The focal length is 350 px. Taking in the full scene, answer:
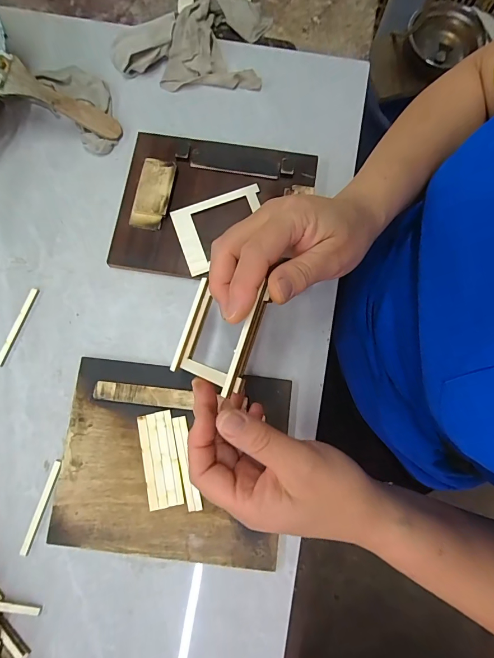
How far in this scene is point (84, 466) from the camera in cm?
31.1

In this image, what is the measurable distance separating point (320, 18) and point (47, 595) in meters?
0.659

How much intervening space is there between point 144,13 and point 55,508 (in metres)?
0.555

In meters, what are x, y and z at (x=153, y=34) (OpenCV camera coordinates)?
(-0.100, -0.314, 0.375)

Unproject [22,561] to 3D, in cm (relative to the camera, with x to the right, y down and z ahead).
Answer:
(-19.2, 19.9, 30.1)

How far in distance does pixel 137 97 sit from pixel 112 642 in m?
0.523

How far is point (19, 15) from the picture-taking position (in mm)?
408

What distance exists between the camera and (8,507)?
311mm

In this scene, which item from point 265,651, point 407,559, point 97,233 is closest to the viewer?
point 407,559

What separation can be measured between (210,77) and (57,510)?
1.488ft

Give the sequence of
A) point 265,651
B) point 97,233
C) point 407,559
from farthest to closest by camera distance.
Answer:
point 97,233 → point 265,651 → point 407,559

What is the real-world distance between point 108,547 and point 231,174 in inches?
14.20

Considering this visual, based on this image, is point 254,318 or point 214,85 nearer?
point 254,318

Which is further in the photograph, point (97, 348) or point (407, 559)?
point (97, 348)

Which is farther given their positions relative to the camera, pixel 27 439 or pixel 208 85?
pixel 208 85

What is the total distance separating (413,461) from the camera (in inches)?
15.04

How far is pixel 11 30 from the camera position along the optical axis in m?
0.397

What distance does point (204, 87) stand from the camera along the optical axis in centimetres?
38.3

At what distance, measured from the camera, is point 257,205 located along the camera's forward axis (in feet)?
1.168

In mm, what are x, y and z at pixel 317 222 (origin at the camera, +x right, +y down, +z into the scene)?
(46, -69, 230)

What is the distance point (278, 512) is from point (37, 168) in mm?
396

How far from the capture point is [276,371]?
0.329 m

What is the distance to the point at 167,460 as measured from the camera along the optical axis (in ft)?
1.013
